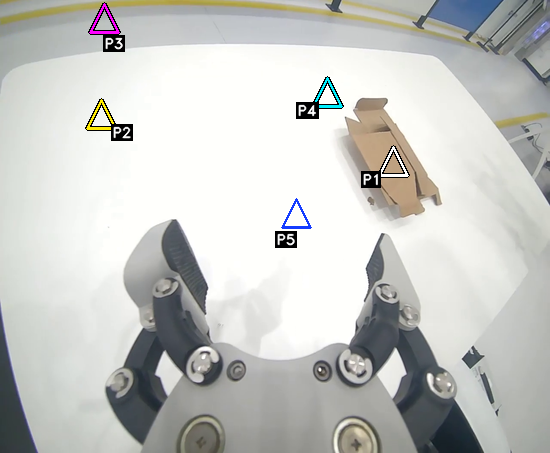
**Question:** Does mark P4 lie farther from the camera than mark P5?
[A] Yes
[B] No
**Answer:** [A] Yes

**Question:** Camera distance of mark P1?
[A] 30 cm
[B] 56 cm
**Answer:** [A] 30 cm

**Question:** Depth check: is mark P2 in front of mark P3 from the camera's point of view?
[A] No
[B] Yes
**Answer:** [B] Yes

